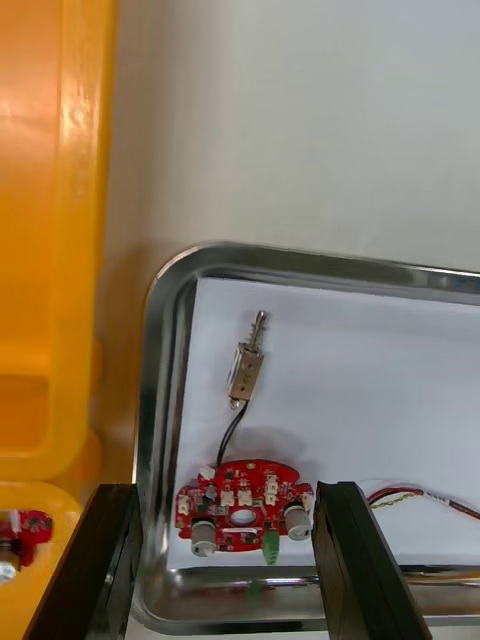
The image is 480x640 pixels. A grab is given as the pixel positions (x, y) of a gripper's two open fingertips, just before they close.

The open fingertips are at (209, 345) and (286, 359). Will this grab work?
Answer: Yes

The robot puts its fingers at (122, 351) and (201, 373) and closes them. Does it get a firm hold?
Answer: No

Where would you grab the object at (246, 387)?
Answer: [[214, 359], [272, 369]]

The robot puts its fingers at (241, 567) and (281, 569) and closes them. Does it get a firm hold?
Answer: No

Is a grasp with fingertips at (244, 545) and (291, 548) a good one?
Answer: Yes

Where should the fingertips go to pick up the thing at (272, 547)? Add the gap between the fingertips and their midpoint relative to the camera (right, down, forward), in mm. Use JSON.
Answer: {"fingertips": [[248, 539], [290, 545]], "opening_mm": 31, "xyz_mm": [27, 162, 273]}

